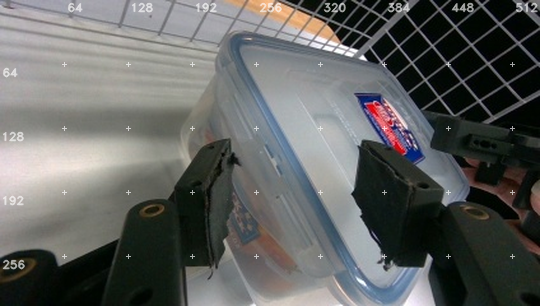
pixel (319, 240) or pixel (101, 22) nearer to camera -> Pixel (319, 240).
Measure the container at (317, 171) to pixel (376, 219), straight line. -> 2.4 centimeters.
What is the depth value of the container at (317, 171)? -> 9.4 centimeters.
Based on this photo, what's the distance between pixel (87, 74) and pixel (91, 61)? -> 1.0 centimeters.
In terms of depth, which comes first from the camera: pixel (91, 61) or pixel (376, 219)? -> Pixel (376, 219).
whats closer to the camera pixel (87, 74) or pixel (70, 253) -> Pixel (70, 253).
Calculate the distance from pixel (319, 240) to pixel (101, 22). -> 17.9 centimeters.
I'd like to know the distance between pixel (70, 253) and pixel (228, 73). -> 8.7 centimeters.
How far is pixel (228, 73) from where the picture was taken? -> 9.4 centimeters.
